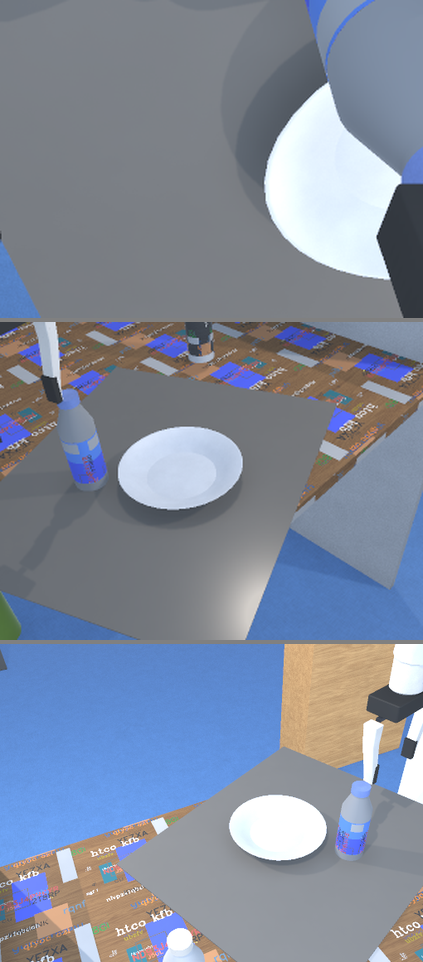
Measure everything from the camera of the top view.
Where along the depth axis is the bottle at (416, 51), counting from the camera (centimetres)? 16.7 cm
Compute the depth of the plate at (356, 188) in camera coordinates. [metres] 0.368 m
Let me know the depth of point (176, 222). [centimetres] 39.2 cm
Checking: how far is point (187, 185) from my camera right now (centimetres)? 36.8 cm
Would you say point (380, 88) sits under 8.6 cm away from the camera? no
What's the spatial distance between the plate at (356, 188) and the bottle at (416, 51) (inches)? 8.2 in
